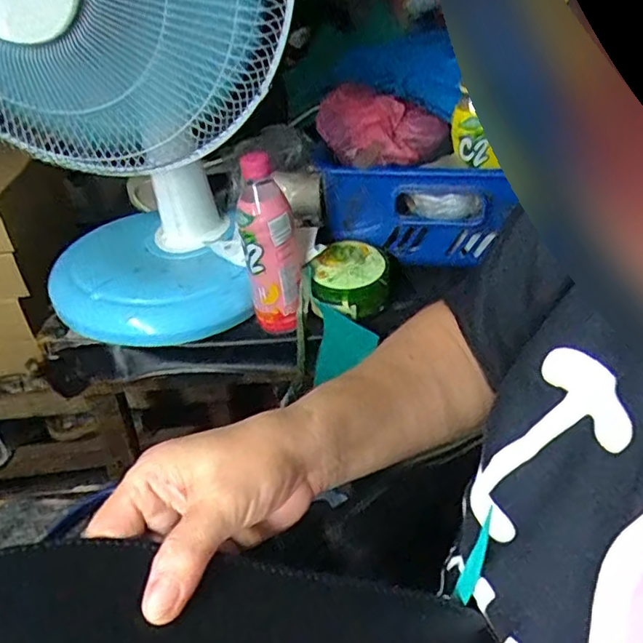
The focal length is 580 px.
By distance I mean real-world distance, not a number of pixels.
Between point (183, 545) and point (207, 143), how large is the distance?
42.8 centimetres

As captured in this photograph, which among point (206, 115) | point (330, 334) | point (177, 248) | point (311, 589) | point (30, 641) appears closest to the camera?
point (30, 641)

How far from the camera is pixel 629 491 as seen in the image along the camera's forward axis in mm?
200

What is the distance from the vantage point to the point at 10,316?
0.856m

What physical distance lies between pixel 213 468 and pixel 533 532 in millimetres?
141

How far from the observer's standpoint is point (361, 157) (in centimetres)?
68.8

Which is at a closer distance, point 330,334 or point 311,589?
point 311,589

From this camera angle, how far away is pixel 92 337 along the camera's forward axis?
0.680 meters

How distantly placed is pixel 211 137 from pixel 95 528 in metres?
0.415

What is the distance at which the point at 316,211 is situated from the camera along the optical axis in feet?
2.680

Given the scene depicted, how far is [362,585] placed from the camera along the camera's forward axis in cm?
27.2

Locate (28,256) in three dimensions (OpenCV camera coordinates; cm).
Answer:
(-42.0, -9.3, 82.4)

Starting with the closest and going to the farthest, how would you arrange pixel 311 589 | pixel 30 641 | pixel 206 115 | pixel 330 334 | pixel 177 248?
pixel 30 641 < pixel 311 589 < pixel 206 115 < pixel 330 334 < pixel 177 248

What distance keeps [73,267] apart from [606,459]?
0.678 metres

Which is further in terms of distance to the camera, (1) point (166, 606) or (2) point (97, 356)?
(2) point (97, 356)

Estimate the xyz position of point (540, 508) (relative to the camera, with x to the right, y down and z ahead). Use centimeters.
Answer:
(8.9, 7.6, 23.4)

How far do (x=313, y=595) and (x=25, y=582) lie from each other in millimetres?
121

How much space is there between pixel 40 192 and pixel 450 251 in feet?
1.819

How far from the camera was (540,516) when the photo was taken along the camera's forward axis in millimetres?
233

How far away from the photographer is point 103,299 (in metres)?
0.679

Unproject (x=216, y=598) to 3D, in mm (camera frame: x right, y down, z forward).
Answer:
(-45, 119, 247)

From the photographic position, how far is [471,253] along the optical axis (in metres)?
0.707

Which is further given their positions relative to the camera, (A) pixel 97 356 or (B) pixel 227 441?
(A) pixel 97 356
